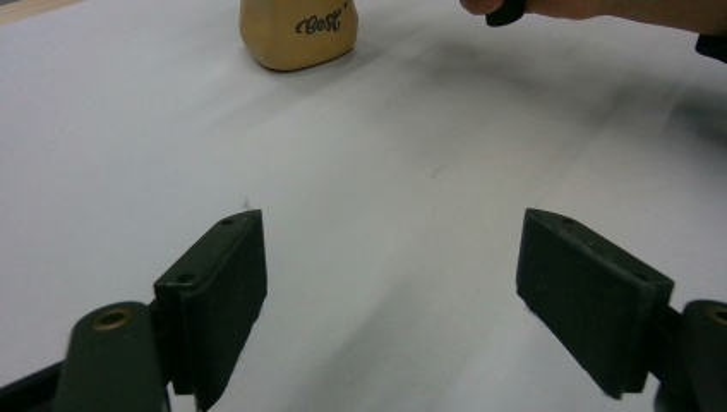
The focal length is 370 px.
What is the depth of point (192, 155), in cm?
20.8
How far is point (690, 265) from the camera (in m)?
0.17
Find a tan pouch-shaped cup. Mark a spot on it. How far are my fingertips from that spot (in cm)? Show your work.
Where the fingertips would meet: pixel (397, 227), depth ≈ 11.2 cm
Tan pouch-shaped cup: pixel (295, 31), depth ≈ 23.6 cm
Ahead = object depth − fingertip depth = 23.6 − 11.2 = 12.4 cm
Right of the fingertips ≈ -5.3 cm
Down from the fingertips ≈ -11.7 cm
Total distance = √(ahead² + right² + down²) = √(12.4² + (-5.3)² + (-11.7)²) = 17.9 cm
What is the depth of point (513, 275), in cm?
16.7
